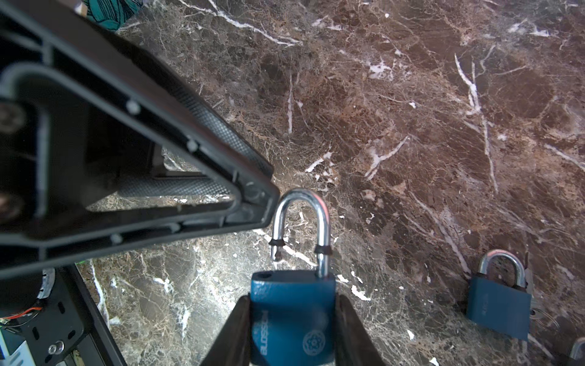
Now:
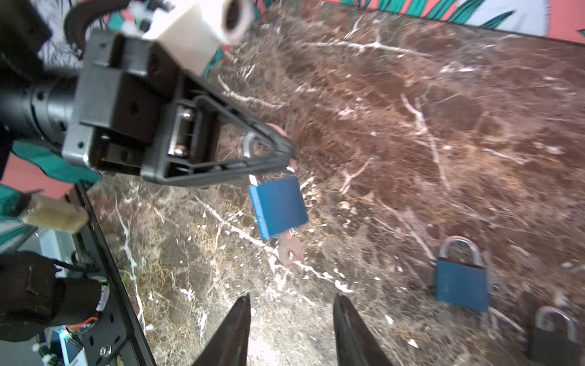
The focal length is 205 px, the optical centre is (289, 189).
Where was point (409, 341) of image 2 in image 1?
[431, 359]
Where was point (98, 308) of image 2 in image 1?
[40, 296]
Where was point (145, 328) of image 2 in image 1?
[109, 320]
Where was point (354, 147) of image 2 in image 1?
[386, 119]
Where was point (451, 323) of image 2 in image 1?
[478, 343]
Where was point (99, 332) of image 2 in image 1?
[45, 324]
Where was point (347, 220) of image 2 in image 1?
[371, 215]
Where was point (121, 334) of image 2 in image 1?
[77, 327]
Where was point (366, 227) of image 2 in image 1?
[394, 225]
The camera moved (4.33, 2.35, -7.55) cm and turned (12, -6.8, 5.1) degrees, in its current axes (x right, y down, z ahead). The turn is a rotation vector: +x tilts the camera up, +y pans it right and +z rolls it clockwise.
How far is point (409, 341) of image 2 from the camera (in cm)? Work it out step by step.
Match in image 1: (431, 359)
Lens distortion: small, but non-square pixels can throw off triangulation
Depth by eye ≈ 22.1 cm
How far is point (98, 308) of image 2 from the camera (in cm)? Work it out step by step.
Match in image 1: (40, 296)
Lens distortion: small, but non-square pixels can throw off triangulation
Depth by eye ≈ 32.6 cm
